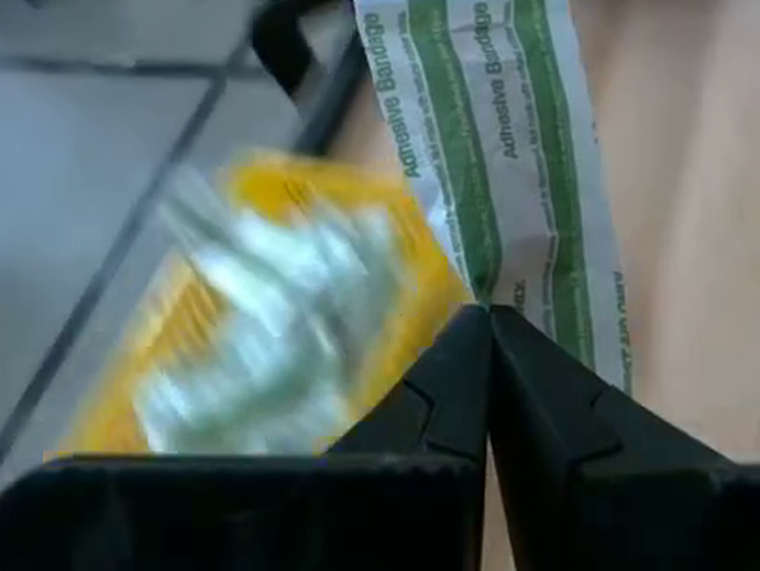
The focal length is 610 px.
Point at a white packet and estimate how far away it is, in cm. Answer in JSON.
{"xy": [472, 40], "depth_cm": 10.5}
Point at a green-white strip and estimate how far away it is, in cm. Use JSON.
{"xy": [571, 298], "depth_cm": 11.3}
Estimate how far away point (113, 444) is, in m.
0.235
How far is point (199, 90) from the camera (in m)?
1.907
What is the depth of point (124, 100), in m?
2.039
